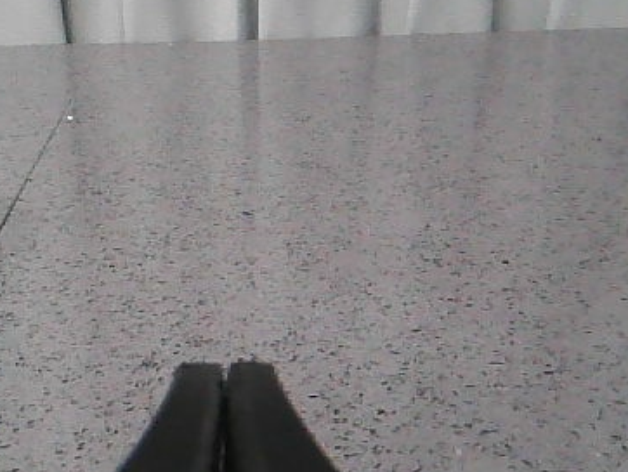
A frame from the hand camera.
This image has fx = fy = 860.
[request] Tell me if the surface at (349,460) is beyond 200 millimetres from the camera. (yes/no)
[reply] yes
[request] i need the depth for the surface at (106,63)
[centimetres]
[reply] That's 68.9 centimetres.
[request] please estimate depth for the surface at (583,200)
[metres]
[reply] 0.461 metres or so.
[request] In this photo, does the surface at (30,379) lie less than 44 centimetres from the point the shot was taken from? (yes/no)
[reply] yes
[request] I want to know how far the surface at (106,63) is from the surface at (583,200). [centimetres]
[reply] approx 40.2 centimetres
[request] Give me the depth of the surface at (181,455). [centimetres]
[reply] Roughly 8.9 centimetres.
